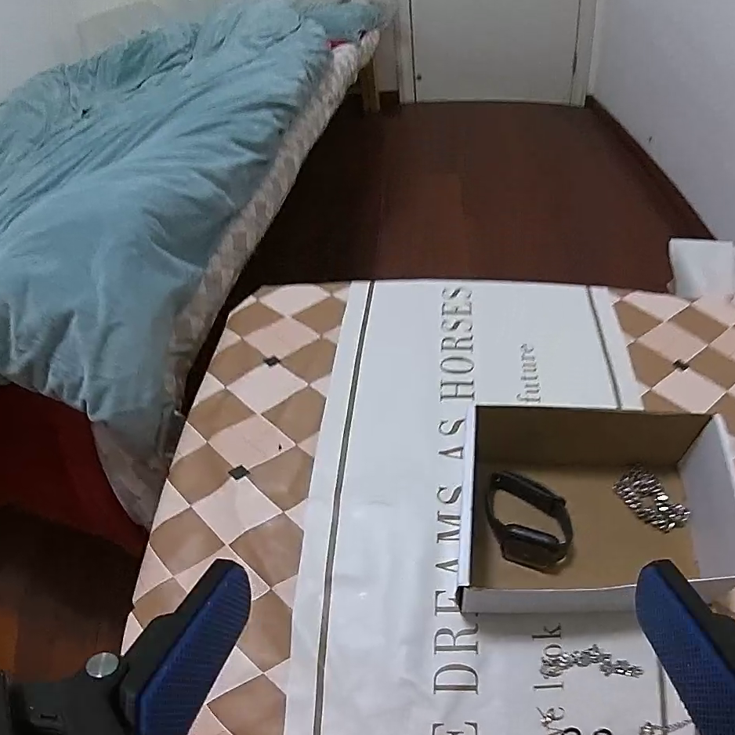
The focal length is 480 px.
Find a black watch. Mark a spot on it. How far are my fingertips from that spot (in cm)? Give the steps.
Where the fingertips would meet: at (439, 550), depth ≈ 13.1 cm
Black watch: at (530, 548), depth ≈ 29.6 cm
Forward = object depth - fingertip depth = 29.6 - 13.1 = 16.5 cm
Right of the fingertips ≈ 5.7 cm
Down from the fingertips ≈ 4.4 cm
Straight-line distance = √(forward² + right² + down²) = √(16.5² + 5.7² + 4.4²) = 18.0 cm
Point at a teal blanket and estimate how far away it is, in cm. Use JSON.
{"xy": [46, 268], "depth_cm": 31.6}
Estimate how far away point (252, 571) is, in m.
0.313
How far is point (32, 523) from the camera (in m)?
0.771
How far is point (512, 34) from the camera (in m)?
1.681
